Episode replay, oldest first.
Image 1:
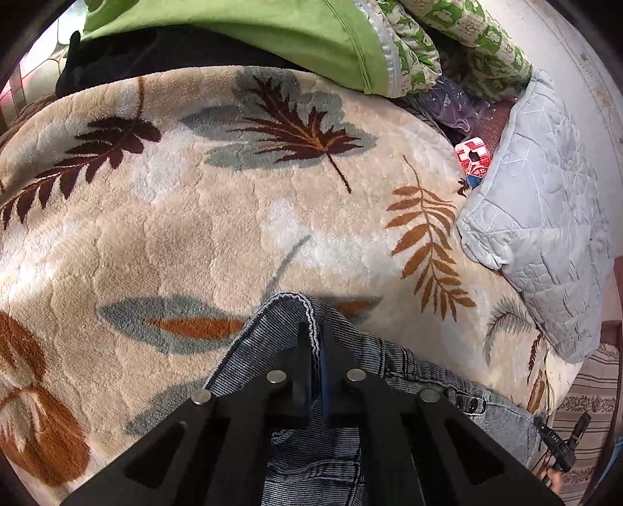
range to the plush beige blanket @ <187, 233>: 5 inches
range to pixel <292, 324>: 5 inches
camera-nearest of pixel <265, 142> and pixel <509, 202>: pixel <265, 142>
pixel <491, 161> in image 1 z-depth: 9 inches
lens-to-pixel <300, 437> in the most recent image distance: 4 inches
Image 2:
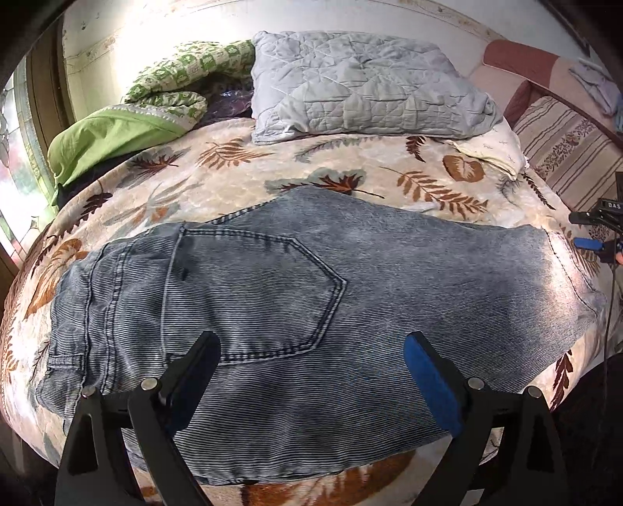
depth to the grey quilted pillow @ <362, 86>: 15 inches
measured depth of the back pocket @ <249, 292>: 6 inches
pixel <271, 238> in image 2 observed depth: 8 inches
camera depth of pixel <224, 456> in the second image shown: 3 inches
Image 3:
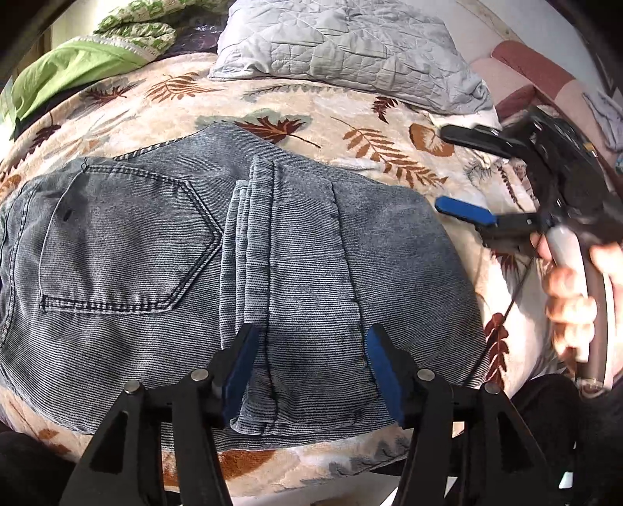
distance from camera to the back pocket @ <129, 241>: 4 inches
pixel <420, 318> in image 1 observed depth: 7 inches
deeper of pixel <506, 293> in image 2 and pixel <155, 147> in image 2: pixel <155, 147> in image 2
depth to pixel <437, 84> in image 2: 15 inches
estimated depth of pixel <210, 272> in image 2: 6 inches
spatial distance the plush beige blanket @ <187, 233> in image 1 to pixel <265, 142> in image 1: 4 inches
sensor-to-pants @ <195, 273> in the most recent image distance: 5 inches
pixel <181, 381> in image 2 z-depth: 3 inches
